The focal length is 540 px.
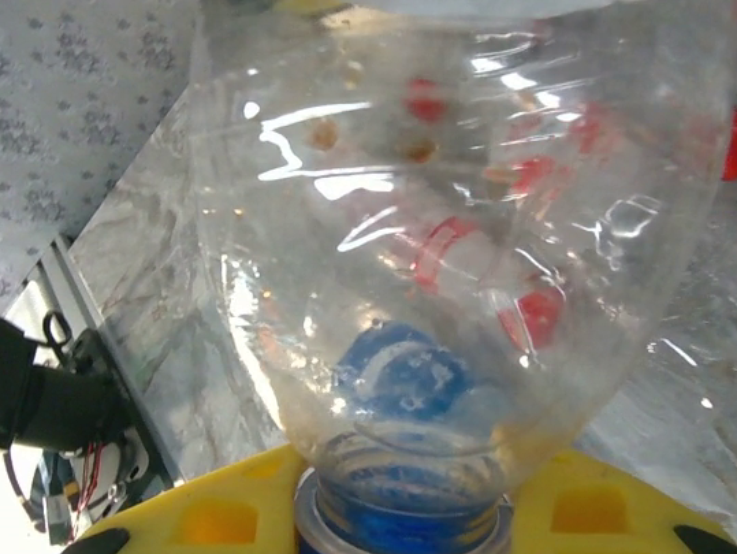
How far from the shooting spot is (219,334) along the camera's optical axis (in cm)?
42.2

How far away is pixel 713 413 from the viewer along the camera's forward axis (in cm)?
21.6

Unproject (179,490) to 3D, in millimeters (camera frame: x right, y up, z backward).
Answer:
(-26, -29, -75)

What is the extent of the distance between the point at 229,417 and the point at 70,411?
14.4cm

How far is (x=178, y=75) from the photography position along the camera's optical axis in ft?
2.232

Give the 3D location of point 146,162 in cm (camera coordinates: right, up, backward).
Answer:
(-25.3, 13.2, -61.9)

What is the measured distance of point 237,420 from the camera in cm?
37.5

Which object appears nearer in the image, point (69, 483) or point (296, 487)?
point (296, 487)

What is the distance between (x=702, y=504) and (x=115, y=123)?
0.695m

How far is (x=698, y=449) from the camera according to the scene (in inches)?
8.44

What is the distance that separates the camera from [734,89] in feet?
0.852

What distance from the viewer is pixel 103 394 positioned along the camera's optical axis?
45.5cm

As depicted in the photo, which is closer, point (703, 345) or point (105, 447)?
point (703, 345)

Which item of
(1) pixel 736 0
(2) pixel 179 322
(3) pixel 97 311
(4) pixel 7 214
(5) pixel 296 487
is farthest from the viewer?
(4) pixel 7 214

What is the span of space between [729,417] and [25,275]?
2.453 feet

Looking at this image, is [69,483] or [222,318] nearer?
[222,318]

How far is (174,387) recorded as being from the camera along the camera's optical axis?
1.406ft

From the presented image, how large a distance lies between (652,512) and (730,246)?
21.9cm

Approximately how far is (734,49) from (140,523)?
333mm

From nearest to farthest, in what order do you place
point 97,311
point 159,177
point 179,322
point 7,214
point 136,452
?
point 136,452
point 179,322
point 97,311
point 159,177
point 7,214

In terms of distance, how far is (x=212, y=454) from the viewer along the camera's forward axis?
1.234 ft

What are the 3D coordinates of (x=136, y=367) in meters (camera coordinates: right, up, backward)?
(-0.201, -0.078, -0.471)
